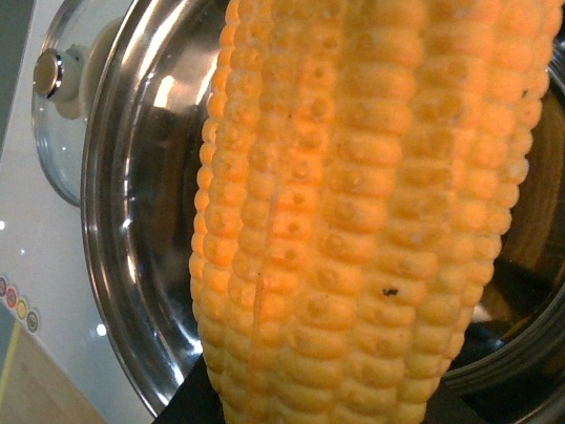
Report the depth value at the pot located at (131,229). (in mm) 201 mm.
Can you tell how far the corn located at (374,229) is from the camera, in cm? 5.8 cm.
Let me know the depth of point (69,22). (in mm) 431 mm.
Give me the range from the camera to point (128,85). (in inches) 7.4 in.
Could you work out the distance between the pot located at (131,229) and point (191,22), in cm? 9.9 cm.
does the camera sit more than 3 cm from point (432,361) Yes.
